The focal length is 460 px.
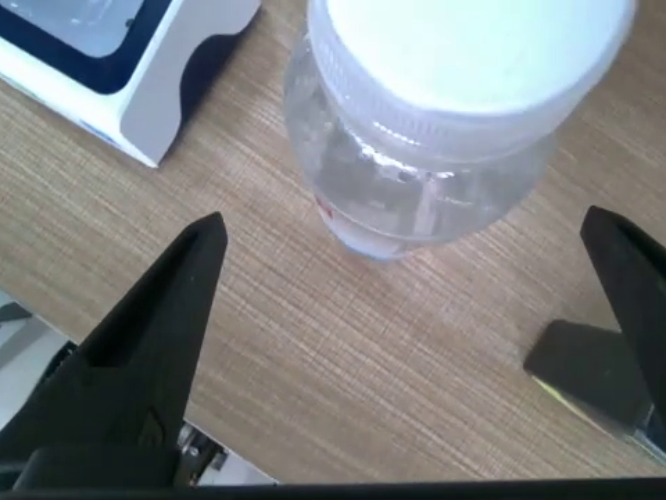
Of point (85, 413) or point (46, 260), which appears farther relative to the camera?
point (46, 260)

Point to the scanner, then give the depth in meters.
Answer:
[89, 56], 0.197 meters

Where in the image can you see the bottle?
[437, 125]

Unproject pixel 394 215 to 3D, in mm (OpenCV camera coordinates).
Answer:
(15, -8, 110)

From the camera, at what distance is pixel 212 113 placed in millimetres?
253

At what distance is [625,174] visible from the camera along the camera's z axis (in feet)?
0.808

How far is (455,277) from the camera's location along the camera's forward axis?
24.6 cm

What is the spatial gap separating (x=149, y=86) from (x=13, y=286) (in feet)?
0.436

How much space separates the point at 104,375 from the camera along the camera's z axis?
78 mm

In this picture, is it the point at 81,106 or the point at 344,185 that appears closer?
the point at 344,185

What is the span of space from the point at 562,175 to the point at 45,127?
284 mm

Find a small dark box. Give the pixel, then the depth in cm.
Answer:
(590, 378), 18.1 cm

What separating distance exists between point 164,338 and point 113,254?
180 millimetres

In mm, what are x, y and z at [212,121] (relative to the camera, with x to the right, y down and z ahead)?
(-64, -70, 253)

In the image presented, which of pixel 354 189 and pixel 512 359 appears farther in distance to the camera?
pixel 512 359

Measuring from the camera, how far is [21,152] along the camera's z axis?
0.834ft

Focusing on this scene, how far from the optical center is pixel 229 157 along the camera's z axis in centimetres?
25.1

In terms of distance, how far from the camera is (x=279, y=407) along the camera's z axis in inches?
9.69

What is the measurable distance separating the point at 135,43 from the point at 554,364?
0.239m

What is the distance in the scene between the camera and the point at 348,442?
9.65 inches
